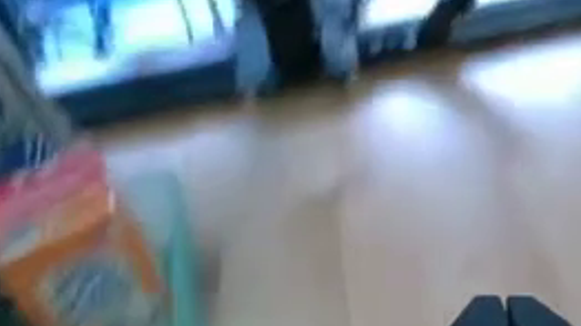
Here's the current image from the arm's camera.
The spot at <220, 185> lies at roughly 653 millimeters from the camera.
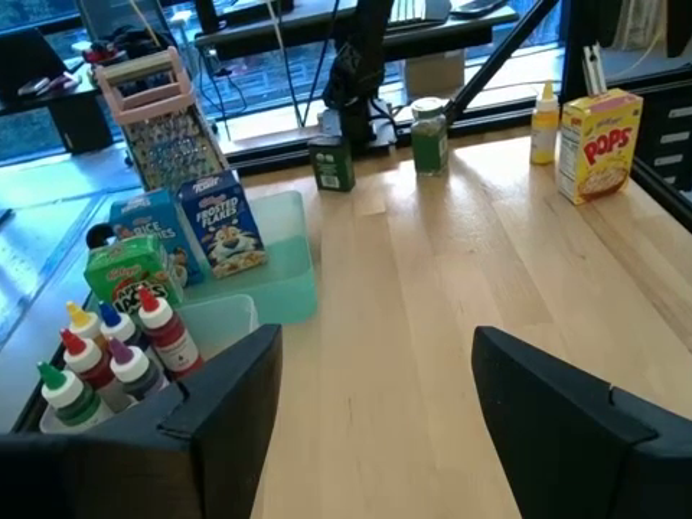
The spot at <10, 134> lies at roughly 3359 millimeters from the camera.
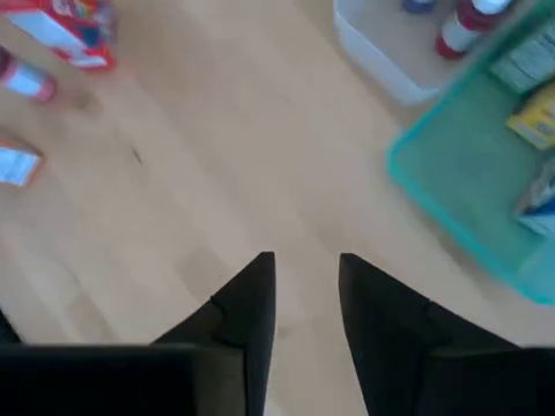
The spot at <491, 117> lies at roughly 378 millimeters from the camera.
